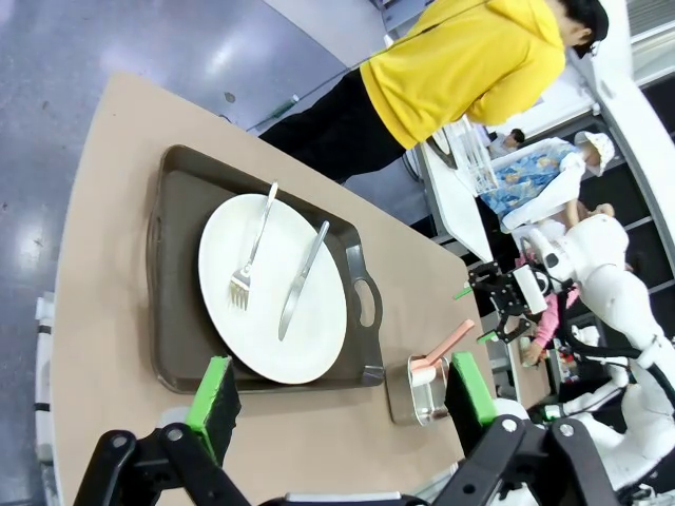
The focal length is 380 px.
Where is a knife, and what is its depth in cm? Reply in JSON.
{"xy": [296, 287], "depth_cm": 52.3}
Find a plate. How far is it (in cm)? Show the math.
Pixel: (299, 358)
Edge pixels: (228, 200), (316, 377)
Span in the image = √((316 - 228)² + (377 - 200)²) = 198 px
True span ≈ 25.3 cm
Depth = focal length × true span / span in the image = 380 × 25.3 / 198 = 48.6 cm
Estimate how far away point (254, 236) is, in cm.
49.2
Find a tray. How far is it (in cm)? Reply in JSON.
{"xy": [195, 183], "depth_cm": 45.7}
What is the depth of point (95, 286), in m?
0.317
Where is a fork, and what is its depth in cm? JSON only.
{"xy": [239, 281], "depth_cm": 45.0}
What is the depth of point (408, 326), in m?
0.775
